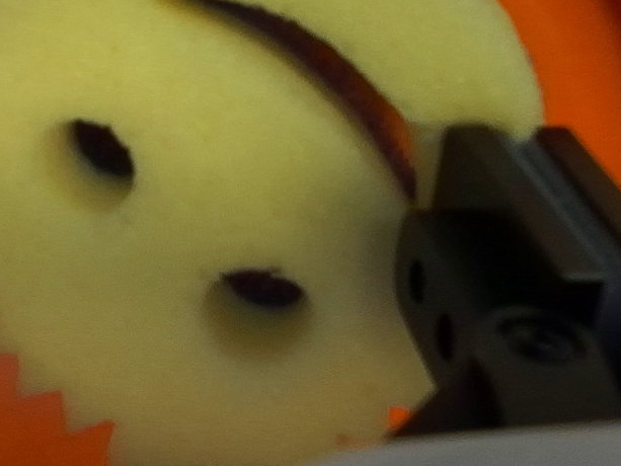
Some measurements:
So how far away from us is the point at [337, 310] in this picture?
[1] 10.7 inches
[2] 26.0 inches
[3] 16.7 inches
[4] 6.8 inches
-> [4]
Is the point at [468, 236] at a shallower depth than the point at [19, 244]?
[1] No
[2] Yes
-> [2]
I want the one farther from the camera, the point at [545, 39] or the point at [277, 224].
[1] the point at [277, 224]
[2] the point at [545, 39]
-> [2]
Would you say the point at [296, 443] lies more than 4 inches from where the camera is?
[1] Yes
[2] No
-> [1]
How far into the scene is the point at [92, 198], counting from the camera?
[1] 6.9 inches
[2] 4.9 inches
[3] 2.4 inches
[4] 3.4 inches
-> [1]
